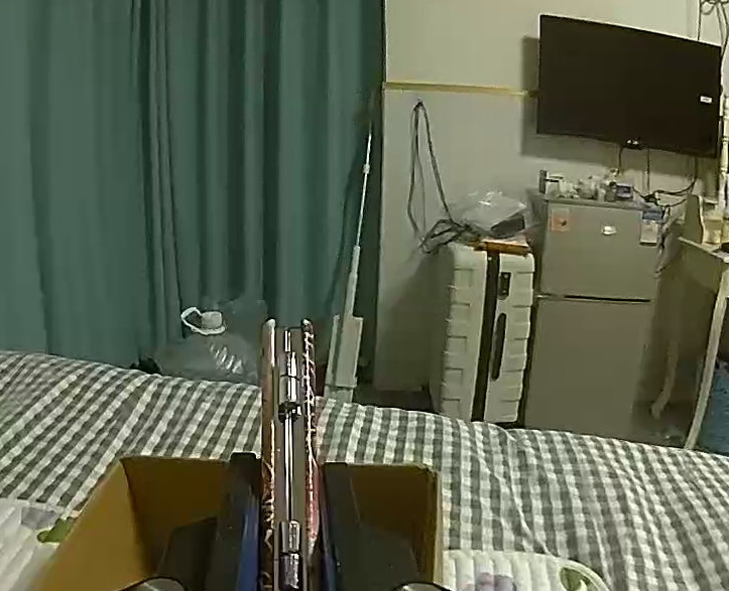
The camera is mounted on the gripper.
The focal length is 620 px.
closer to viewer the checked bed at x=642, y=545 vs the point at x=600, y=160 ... the checked bed at x=642, y=545
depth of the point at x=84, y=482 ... 0.5 m
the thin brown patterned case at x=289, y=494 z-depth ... 0.1 m
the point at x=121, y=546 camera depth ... 0.4 m
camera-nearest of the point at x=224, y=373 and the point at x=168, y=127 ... the point at x=224, y=373
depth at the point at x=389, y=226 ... 2.3 m
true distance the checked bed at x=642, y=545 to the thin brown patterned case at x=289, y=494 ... 0.5 m
